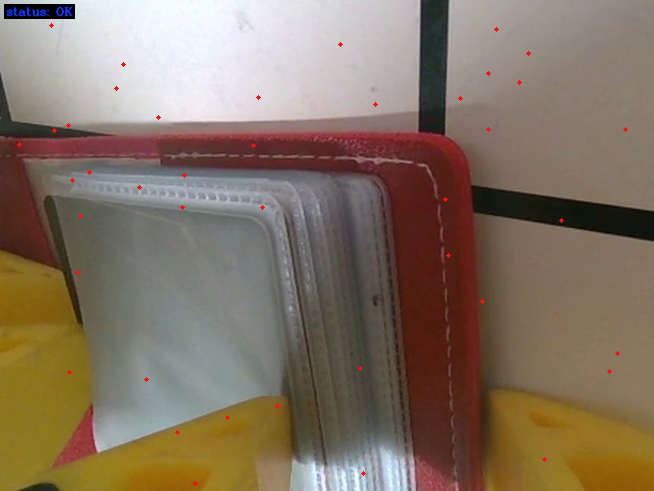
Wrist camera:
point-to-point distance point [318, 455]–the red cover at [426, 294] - 0.034 meters
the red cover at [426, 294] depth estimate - 0.080 meters
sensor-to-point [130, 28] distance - 0.101 meters
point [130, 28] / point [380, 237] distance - 0.059 meters
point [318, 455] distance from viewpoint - 0.096 meters
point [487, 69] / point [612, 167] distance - 0.020 meters
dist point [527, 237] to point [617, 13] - 0.030 meters
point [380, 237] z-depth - 0.080 meters
